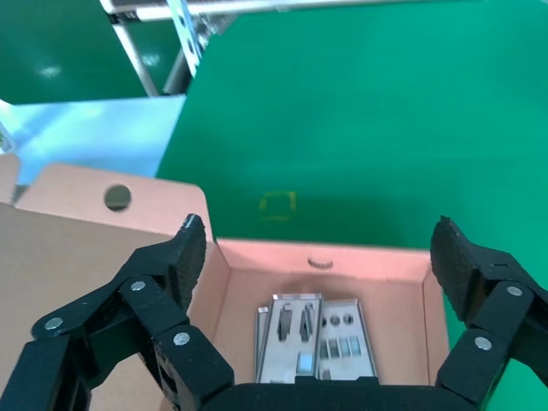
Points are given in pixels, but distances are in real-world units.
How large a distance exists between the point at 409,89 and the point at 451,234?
392 mm

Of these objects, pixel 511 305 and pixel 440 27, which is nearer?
pixel 511 305

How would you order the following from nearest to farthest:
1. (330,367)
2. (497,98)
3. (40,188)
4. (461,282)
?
1. (461,282)
2. (330,367)
3. (40,188)
4. (497,98)

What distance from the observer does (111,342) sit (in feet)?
0.347

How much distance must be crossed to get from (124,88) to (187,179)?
1.827 m

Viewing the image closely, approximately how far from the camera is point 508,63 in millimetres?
481

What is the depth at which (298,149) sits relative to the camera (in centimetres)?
43.8

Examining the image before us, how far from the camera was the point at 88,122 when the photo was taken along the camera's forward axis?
0.739 metres

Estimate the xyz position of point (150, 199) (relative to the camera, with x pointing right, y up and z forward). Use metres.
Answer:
(-0.100, 0.005, 0.311)

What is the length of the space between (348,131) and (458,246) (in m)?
0.332

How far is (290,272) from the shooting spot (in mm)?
331

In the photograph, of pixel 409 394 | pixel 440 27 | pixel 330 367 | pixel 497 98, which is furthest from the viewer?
pixel 440 27

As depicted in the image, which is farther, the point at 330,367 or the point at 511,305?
the point at 330,367

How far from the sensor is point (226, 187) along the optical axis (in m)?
0.416

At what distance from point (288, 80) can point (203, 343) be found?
19.10 inches

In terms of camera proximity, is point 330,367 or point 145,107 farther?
point 145,107

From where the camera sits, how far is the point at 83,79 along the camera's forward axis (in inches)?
76.43

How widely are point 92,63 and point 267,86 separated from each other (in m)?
1.760

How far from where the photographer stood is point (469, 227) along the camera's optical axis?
13.35 inches

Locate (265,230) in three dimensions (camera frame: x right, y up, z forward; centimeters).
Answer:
(-0.8, -2.5, 37.3)

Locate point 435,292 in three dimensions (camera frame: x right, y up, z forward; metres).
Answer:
(0.124, -0.067, 0.278)

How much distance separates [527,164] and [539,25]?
0.299 metres

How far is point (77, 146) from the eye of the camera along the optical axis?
69.6cm
